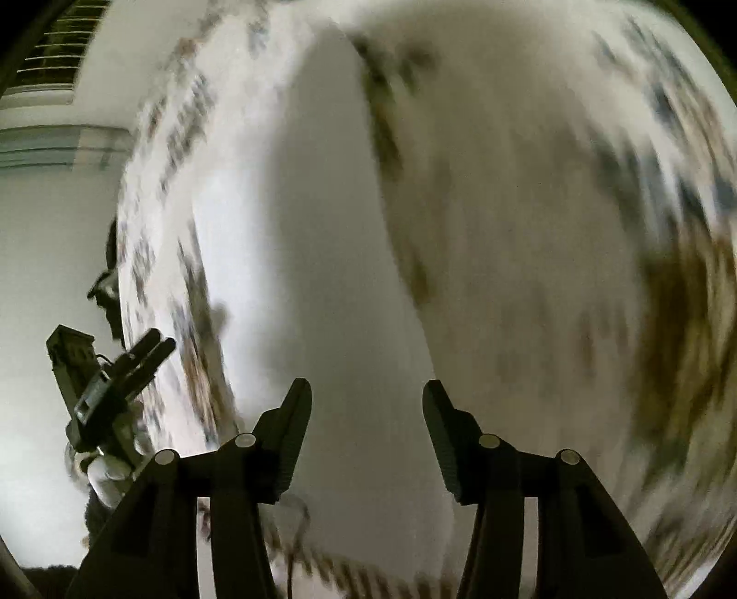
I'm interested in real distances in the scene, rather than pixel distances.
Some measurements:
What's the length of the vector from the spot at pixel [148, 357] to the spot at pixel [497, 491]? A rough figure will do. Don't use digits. thirty-two centimetres
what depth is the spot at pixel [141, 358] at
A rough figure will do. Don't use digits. twenty-two centimetres
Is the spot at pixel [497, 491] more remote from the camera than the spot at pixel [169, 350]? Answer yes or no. no
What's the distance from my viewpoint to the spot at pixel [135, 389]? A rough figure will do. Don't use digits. twenty-one centimetres
